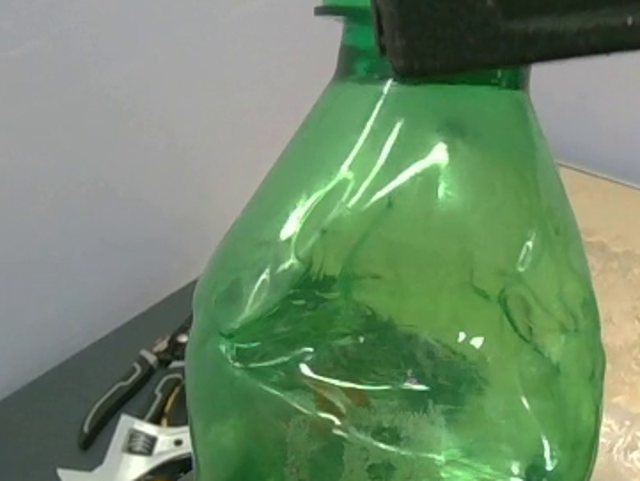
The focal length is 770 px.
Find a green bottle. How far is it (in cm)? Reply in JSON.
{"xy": [394, 348], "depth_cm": 9.2}
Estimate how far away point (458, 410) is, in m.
0.093
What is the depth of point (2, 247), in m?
0.616
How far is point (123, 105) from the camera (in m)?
0.657
